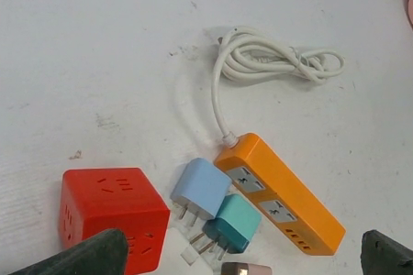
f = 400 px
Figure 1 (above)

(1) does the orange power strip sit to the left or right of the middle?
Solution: Right
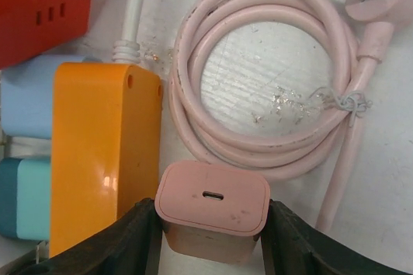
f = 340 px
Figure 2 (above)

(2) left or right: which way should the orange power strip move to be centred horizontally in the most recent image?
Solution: Right
